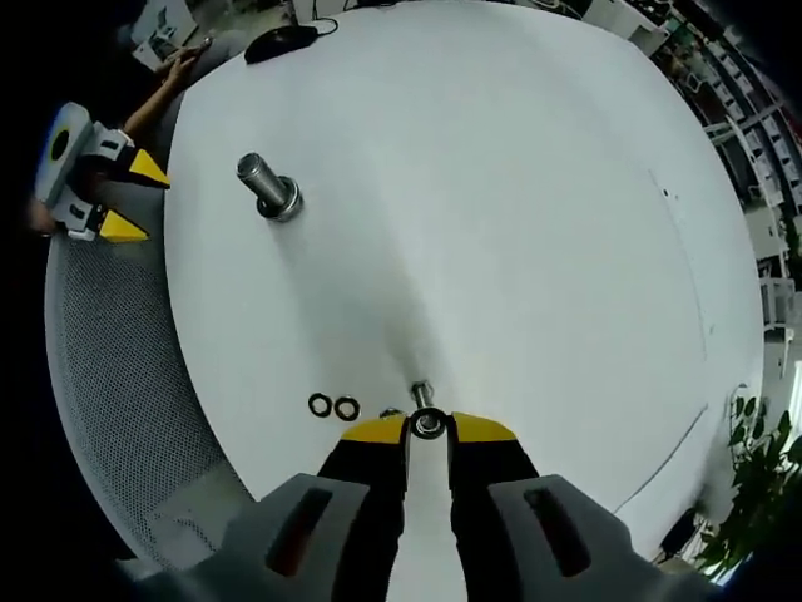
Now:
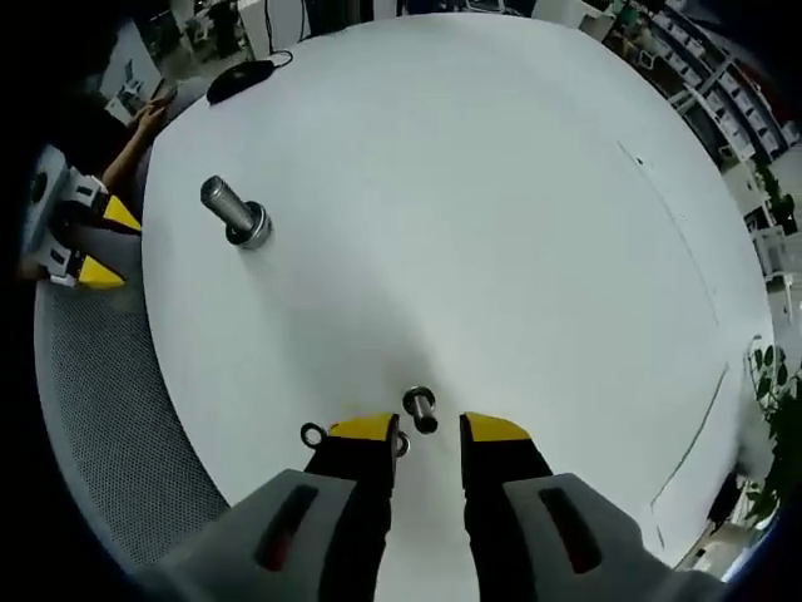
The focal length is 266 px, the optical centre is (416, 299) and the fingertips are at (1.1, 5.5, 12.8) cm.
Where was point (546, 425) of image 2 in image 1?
[533, 428]
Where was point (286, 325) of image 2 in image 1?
[308, 302]
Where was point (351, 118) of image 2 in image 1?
[391, 102]
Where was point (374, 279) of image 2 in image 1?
[396, 271]
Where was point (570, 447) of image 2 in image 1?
[554, 450]
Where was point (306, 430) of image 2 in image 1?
[313, 400]
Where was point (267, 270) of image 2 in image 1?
[295, 246]
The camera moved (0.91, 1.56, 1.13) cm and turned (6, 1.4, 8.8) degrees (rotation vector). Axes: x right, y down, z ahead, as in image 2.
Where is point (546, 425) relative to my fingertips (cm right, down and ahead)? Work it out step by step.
In image 1: (533, 428)
Lens distortion: too large to triangulate
Estimated depth ≈ 15.9 cm
Right of the camera ≈ 9.4 cm
Down from the camera ≈ 9.1 cm
Offset = (right, down, depth) - fingertips = (9.4, 9.1, 15.9) - (1.1, 5.5, 12.8) = (8.3, 3.6, 3.1) cm
Between the fingers? no
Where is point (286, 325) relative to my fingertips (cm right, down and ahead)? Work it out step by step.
In image 1: (308, 302)
Lens distortion: small
Without the rotation = (308, 302) rotated by (-6, -1.4, -8.8) degrees = (303, 347)
Parallax in y = 347 - 325 = 22 px
Pixels from centre = 347 - 299 = 48 px
Depth = (focal length × move down - pixels from centre × move ahead) / parallax = (266 × 1.56 - 48 × 1.13) / 22 = (414.96 - 54.24) / 22 = 360.72 / 22 = 16.4 cm
Right of the camera ≈ -8.8 cm
Down from the camera ≈ 1.7 cm
Offset = (right, down, depth) - fingertips = (-8.8, 1.7, 16.4) - (1.1, 5.5, 12.8) = (-9.9, -3.8, 3.6) cm
Between the fingers? no
